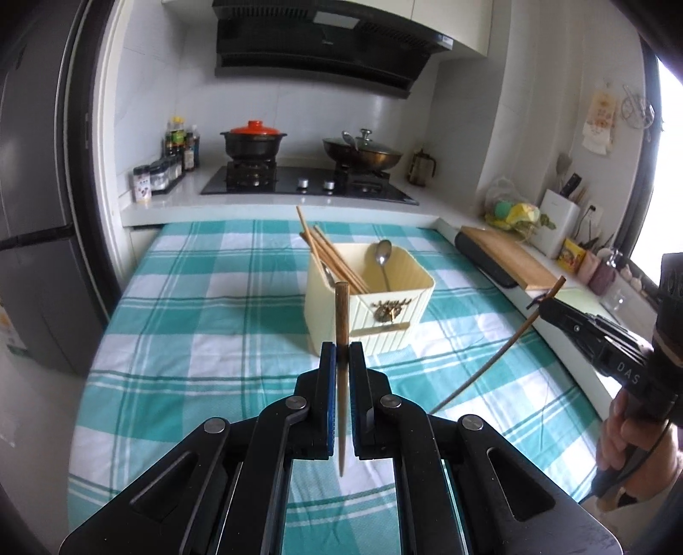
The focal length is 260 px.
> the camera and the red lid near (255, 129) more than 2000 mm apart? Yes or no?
no
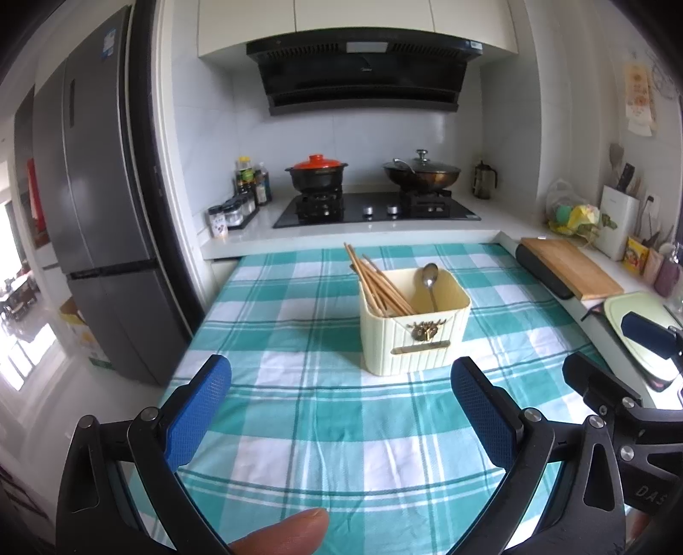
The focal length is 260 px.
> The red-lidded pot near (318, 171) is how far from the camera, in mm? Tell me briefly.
Looks like 915 mm.
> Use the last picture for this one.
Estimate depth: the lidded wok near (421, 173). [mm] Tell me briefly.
The camera is 852 mm from the lidded wok near (421, 173).
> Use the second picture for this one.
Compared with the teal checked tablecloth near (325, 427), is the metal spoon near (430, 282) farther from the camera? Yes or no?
yes
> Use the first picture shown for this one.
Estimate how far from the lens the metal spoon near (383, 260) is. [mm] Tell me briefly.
About 437 mm.
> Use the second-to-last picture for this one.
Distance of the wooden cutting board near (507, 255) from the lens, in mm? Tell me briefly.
Approximately 637 mm.
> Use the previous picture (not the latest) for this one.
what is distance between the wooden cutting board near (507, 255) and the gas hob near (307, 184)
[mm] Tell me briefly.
I get 660 mm.
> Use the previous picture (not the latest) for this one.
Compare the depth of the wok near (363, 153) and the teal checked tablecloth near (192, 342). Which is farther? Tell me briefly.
The wok sits farther back.
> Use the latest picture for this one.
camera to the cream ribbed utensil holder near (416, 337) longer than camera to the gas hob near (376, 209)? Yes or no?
no
